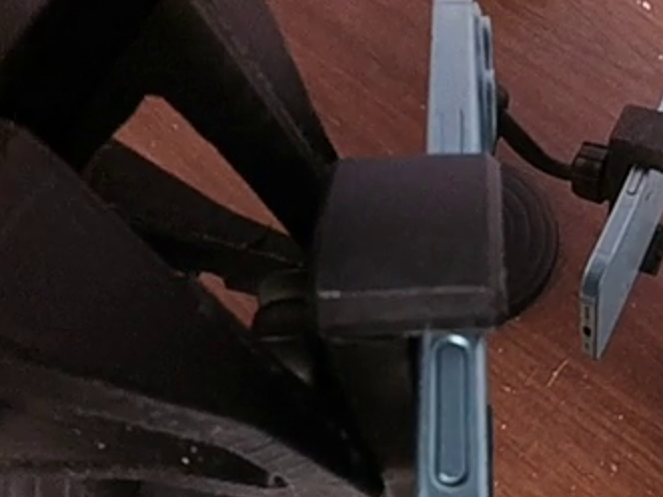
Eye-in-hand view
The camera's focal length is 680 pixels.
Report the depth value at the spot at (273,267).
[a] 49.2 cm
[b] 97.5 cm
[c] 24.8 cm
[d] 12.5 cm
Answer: d
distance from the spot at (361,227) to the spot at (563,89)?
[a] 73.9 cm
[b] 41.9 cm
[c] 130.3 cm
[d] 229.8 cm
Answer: b
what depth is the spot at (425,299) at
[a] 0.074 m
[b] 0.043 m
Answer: a
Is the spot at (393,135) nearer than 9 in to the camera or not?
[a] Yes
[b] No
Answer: b
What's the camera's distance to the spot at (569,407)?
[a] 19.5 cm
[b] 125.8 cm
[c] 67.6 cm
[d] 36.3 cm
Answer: d
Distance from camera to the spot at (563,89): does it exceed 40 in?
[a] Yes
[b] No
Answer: b
